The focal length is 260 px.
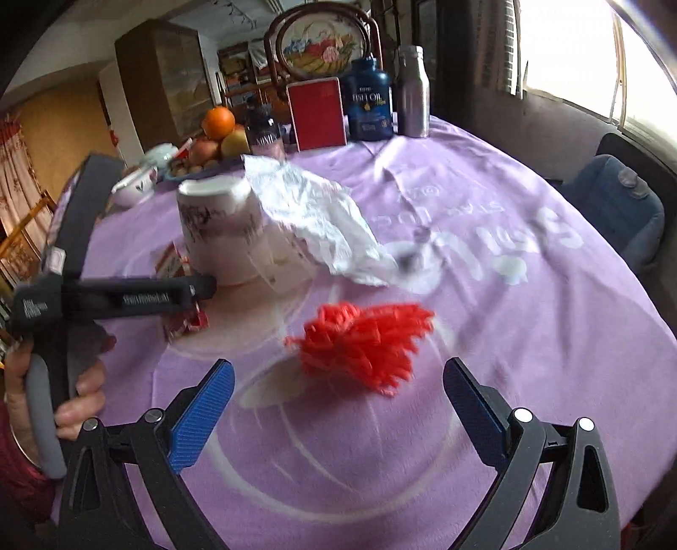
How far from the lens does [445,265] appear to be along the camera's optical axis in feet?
0.662

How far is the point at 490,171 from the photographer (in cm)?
32.4

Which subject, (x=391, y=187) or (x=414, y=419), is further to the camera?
(x=391, y=187)

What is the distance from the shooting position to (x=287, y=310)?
0.620 feet

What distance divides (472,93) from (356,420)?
6.163 ft

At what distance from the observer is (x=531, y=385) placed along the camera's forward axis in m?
0.122

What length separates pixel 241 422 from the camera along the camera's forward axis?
0.436 ft

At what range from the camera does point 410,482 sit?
0.332 ft

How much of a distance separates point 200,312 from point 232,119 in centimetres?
46.0

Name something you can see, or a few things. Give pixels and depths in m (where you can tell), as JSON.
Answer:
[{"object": "red foam net", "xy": [363, 343]}, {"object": "crumpled white wrapper", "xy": [321, 220], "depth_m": 0.193}]

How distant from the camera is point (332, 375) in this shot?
15.0cm

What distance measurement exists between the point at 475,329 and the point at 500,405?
0.311ft

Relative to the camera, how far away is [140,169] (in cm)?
47.9

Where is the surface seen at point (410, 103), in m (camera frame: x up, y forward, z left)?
(0.382, 0.425, -0.144)

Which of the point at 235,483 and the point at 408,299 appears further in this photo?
the point at 408,299

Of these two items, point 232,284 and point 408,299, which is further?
point 232,284

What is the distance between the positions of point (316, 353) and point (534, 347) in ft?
0.478

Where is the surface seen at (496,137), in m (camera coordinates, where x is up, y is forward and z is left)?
(0.890, 1.143, -0.922)
